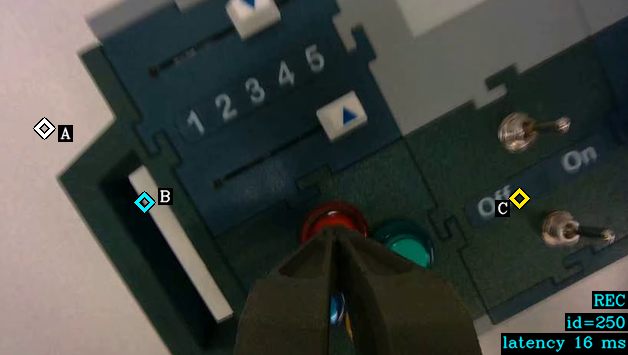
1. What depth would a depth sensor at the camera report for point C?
The z-distance from the camera to point C is 15.9 centimeters.
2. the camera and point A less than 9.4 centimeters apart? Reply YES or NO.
NO
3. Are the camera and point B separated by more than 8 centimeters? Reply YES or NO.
YES
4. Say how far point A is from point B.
From point A to point B it is 6.0 centimeters.
